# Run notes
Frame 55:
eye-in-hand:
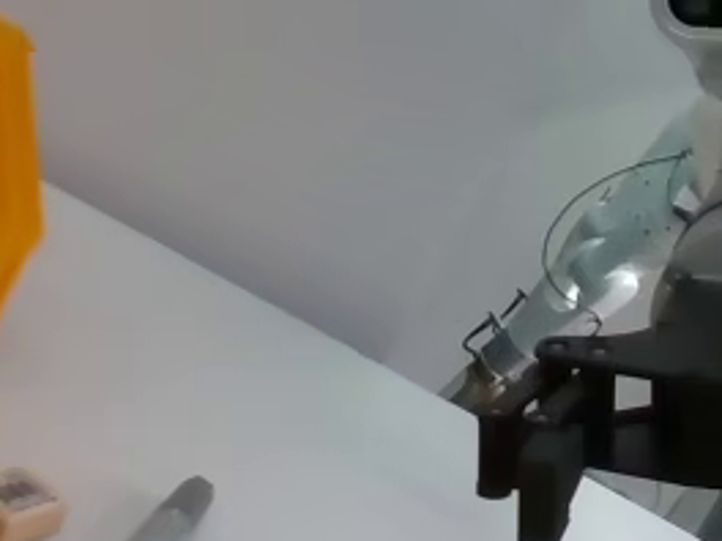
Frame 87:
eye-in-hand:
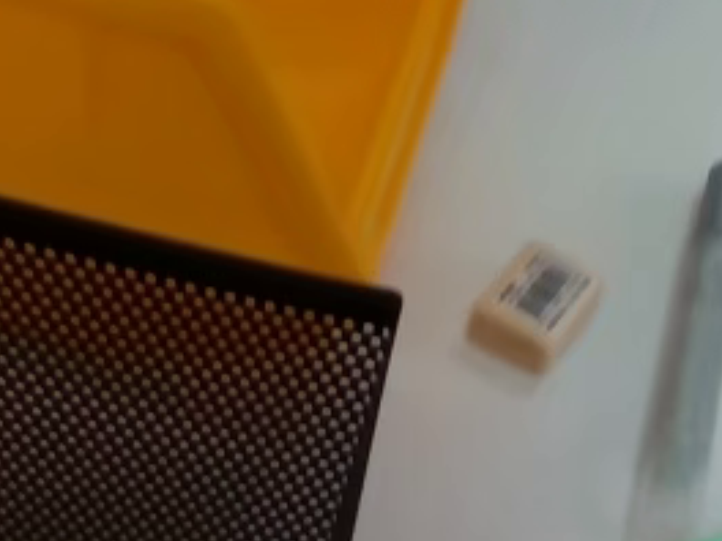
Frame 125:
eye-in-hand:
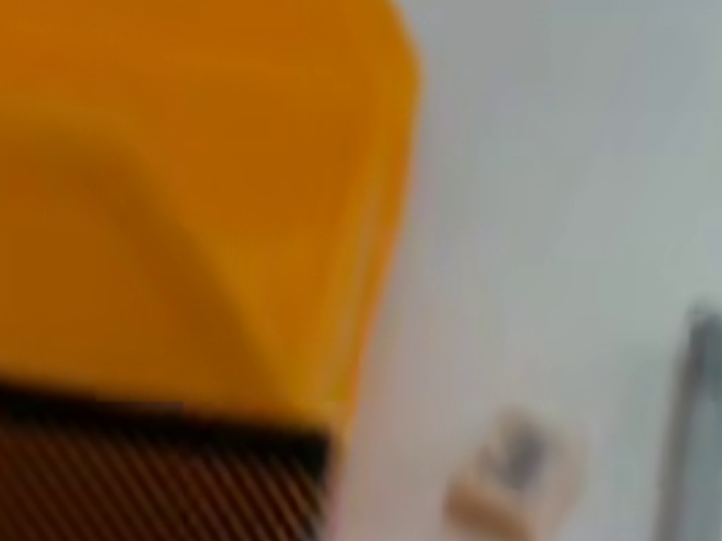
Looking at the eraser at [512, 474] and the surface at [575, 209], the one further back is the surface at [575, 209].
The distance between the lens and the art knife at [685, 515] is 354 millimetres.
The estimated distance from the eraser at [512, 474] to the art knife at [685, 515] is 38 millimetres.
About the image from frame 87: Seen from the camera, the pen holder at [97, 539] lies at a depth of 320 millimetres.
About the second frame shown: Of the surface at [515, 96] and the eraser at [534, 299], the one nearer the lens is the eraser at [534, 299].
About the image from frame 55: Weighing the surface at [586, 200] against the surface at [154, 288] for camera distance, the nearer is the surface at [154, 288].
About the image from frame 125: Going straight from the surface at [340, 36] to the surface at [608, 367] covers 101 millimetres.
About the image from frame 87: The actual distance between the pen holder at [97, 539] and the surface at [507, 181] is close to 185 millimetres.
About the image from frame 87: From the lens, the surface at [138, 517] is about 315 millimetres away.
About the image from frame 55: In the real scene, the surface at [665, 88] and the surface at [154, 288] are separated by 1906 millimetres, point to point.
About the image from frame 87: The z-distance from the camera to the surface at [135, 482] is 309 millimetres.
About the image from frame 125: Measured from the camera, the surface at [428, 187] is 434 millimetres away.
